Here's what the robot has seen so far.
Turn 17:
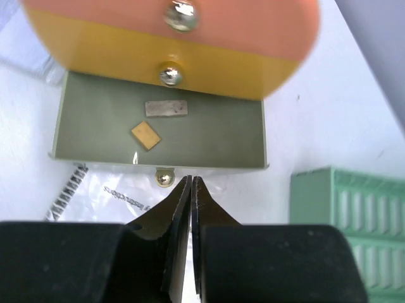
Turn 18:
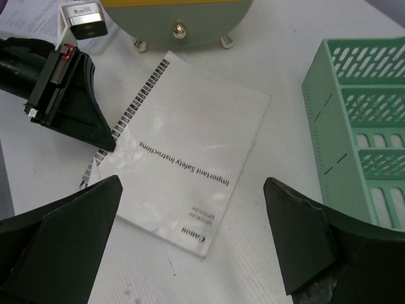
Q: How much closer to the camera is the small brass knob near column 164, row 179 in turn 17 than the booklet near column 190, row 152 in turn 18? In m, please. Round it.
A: 0.06 meters
